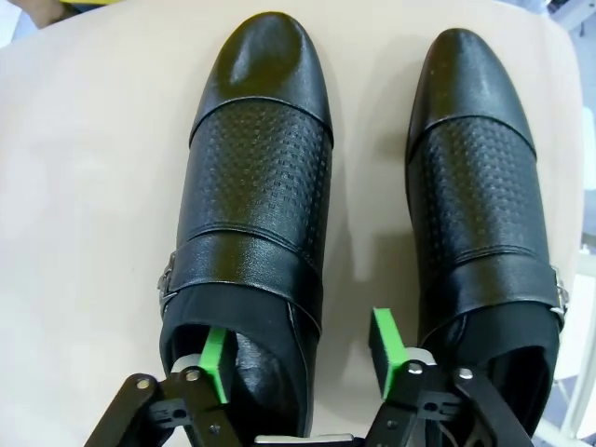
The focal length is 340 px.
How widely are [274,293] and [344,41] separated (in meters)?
0.17

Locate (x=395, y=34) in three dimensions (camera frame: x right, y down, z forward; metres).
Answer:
(0.065, -0.130, 0.193)

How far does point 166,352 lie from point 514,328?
13.7 centimetres

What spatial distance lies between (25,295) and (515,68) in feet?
1.51

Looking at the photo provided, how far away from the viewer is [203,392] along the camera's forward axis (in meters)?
0.09

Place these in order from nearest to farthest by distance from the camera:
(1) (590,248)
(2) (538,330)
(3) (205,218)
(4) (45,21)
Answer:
(2) (538,330) < (3) (205,218) < (1) (590,248) < (4) (45,21)

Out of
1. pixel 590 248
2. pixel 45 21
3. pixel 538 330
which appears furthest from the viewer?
pixel 45 21

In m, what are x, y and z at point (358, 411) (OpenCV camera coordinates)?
(0.044, 0.131, 0.218)

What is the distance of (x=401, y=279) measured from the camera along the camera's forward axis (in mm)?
207

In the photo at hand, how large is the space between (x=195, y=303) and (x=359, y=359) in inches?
5.49

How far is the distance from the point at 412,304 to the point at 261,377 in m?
0.12

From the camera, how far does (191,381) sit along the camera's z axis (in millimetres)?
94

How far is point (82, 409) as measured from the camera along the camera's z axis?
252 mm

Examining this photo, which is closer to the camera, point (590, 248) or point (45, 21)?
point (590, 248)

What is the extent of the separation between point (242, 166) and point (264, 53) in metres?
0.07

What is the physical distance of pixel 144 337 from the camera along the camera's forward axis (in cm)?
23.3

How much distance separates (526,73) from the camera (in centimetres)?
18.4

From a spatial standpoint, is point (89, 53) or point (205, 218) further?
point (89, 53)

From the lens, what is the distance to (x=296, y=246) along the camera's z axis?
147 millimetres

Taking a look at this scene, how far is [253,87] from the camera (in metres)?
0.17

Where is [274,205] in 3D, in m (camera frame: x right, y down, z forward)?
(-0.011, -0.011, 0.150)

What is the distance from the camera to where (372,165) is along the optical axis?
0.20 m

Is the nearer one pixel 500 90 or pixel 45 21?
pixel 500 90
